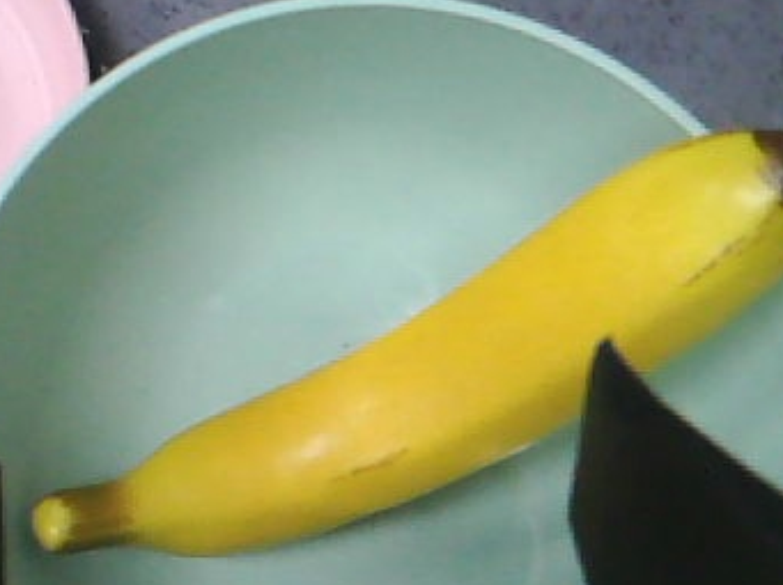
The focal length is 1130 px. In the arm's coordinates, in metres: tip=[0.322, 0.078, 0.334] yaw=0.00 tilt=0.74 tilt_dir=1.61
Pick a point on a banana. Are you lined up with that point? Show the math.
Banana: at (497, 359)
Going straight down, the gripper lands at: (314, 570)
Offset right in the picture ~ 0.045 m
Offset up in the picture ~ 0.042 m
Picture right, in the arm's axes = (cos(yaw), sin(yaw)) = (cos(0.00), sin(0.00)) = (1.000, 0.000)
Picture up, in the arm's axes = (-sin(yaw), cos(yaw)) = (0.000, 1.000)
Move = offset right * picture right + offset up * picture up = 0.045 * (1.000, 0.000) + 0.042 * (0.000, 1.000) = (0.045, 0.042) m
Target = tip + move = (0.322, 0.078) + (0.045, 0.042) = (0.367, 0.120) m
Length of the move = sqrt(0.045**2 + 0.042**2) = 0.062 m
Lined up (within 0.02 m)? 0.062 >= 0.02, so no
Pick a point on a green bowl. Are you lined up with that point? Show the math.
Green bowl: at (265, 198)
Going straight down, the gripper lands at: (314, 570)
Offset right in the picture ~ -0.010 m
Offset up in the picture ~ 0.098 m
Picture right, in the arm's axes = (cos(yaw), sin(yaw)) = (cos(0.00), sin(0.00)) = (1.000, 0.000)
Picture up, in the arm's axes = (-sin(yaw), cos(yaw)) = (0.000, 1.000)
Move = offset right * picture right + offset up * picture up = -0.010 * (1.000, 0.000) + 0.098 * (0.000, 1.000) = (-0.010, 0.098) m
Target = tip + move = (0.322, 0.078) + (-0.010, 0.098) = (0.312, 0.176) m
Length of the move = sqrt((-0.010)**2 + 0.098**2) = 0.099 m
Lined up (within 0.02 m)? 0.099 >= 0.02, so no
